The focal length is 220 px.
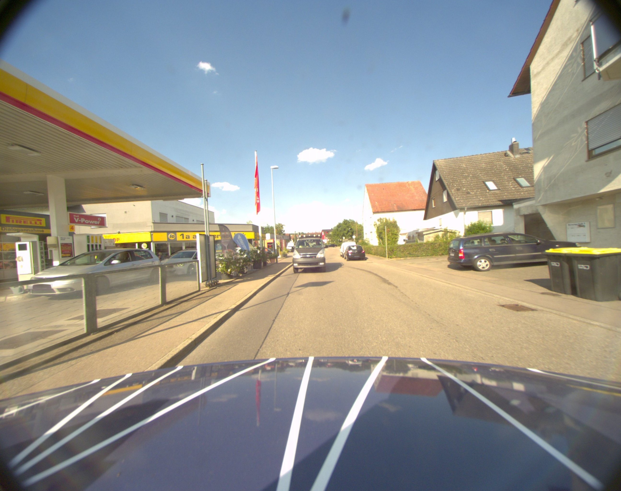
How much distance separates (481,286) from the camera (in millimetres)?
7185

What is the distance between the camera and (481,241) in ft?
29.4

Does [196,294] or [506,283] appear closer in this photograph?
[196,294]

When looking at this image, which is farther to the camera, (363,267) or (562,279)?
(363,267)

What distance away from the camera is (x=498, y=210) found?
18.8 metres

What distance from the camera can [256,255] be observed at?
45.1 ft

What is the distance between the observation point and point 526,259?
8.44 meters

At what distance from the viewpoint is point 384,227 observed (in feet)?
71.4

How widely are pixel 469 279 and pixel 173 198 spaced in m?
15.6

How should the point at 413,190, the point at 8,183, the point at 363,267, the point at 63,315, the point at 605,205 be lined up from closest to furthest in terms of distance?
the point at 63,315, the point at 605,205, the point at 8,183, the point at 363,267, the point at 413,190

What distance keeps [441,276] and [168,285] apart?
11.9m

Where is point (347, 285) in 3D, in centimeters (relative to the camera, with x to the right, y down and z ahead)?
(140, 146, 858)

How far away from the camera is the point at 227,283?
914 centimetres

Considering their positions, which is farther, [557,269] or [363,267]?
[363,267]

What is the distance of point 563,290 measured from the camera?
17.0 feet

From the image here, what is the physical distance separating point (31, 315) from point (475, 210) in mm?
26149

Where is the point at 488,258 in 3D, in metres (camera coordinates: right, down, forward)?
(7.08, 0.43, 8.73)

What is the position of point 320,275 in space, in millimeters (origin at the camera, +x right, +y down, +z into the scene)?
(473, 1455, 11500)

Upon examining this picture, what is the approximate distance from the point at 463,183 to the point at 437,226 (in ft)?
19.6

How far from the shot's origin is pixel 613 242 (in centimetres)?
785

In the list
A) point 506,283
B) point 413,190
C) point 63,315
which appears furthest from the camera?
point 413,190

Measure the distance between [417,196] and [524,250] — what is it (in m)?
34.2

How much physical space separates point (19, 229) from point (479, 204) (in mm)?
37065
